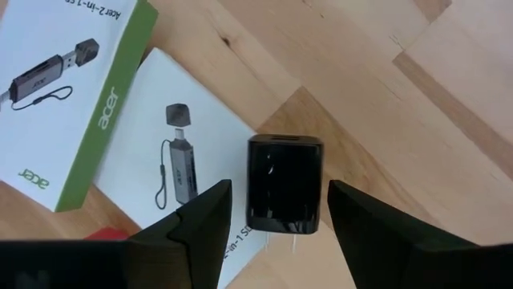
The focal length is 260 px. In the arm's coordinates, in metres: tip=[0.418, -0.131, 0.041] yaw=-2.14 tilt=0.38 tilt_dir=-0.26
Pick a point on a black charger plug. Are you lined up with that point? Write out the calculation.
Black charger plug: pixel (284, 186)
Where the gripper would land: (282, 192)
Offset right in the image ≈ 0.001 m
Offset up in the image ≈ 0.003 m
Image right, in the arm's axes = (cos(yaw), sin(yaw)) = (cos(-2.14), sin(-2.14)) = (-0.539, -0.842)
Image up, in the arm's axes = (-sin(yaw), cos(yaw)) = (0.842, -0.539)
Move = offset right × image right + offset up × image up = 0.001 × (-0.539, -0.842) + 0.003 × (0.842, -0.539) = (0.002, -0.002) m
Goal = tip + move = (0.418, -0.131) + (0.002, -0.002) = (0.420, -0.133) m
Length of the move = √(0.002² + (-0.002)²) = 0.003 m
Lined up (within 0.02 m)? 0.003 < 0.02, so yes
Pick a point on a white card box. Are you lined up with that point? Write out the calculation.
White card box: pixel (173, 152)
Where the gripper would land: (282, 192)
Offset right in the image ≈ -0.059 m
Offset up in the image ≈ 0.017 m
Image right, in the arm's axes = (cos(yaw), sin(yaw)) = (cos(-2.14), sin(-2.14)) = (-0.539, -0.842)
Image up, in the arm's axes = (-sin(yaw), cos(yaw)) = (0.842, -0.539)
Move = offset right × image right + offset up × image up = -0.059 × (-0.539, -0.842) + 0.017 × (0.842, -0.539) = (0.046, 0.041) m
Goal = tip + move = (0.418, -0.131) + (0.046, 0.041) = (0.464, -0.090) m
Length of the move = √(0.046² + 0.041²) = 0.062 m
Lined up (within 0.02 m)? 0.062 ≥ 0.02, so no
